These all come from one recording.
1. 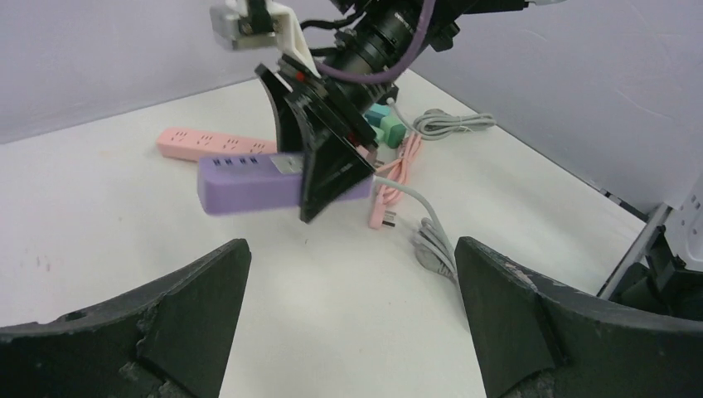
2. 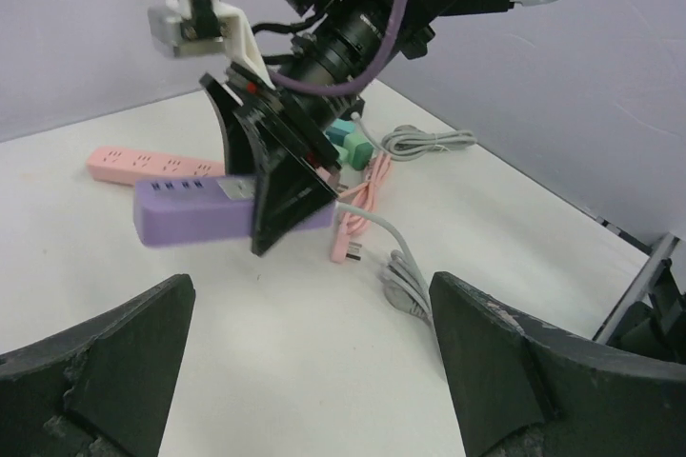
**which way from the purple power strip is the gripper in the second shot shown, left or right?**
right

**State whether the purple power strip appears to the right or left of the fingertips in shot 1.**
left

